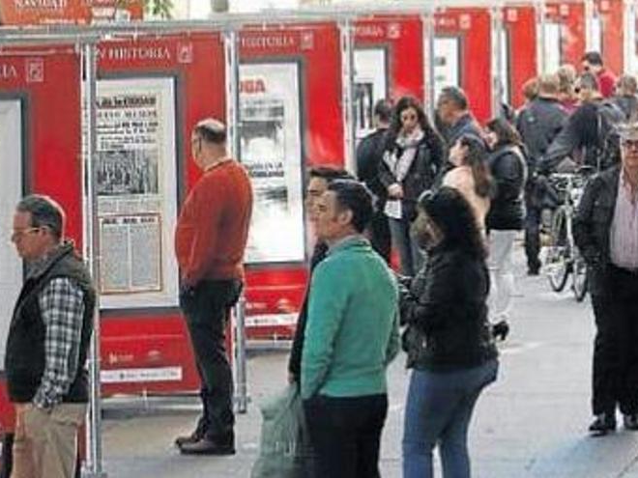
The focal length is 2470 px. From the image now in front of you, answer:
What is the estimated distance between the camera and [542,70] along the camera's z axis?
27.5 metres

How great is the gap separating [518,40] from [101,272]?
13.4m

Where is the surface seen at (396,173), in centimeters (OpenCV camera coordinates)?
(60, -51, 1913)

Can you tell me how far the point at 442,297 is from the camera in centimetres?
1071

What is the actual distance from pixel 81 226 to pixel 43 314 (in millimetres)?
2524

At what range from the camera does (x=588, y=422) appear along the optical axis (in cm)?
1479

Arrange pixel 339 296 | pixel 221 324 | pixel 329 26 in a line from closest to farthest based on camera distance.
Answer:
pixel 339 296
pixel 221 324
pixel 329 26

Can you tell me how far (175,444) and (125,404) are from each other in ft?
5.51

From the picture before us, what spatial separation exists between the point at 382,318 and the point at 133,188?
5535mm

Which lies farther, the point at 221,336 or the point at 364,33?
the point at 364,33

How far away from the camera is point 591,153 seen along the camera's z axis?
73.0 ft

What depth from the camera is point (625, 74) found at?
2899cm

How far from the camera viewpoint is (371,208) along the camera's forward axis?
9.97m

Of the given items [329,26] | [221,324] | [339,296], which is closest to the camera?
[339,296]

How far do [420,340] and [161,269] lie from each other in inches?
183

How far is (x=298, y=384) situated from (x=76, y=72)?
3.33m

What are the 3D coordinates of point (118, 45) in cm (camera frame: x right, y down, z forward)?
(-123, -118, 1508)

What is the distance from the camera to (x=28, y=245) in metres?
10.5

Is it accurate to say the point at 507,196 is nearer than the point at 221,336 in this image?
No

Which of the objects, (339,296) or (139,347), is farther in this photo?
(139,347)

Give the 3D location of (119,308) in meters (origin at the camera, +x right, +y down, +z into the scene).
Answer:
(-1.23, 0.43, 15.23)

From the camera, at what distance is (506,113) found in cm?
2465

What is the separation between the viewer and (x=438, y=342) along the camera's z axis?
10.8 m
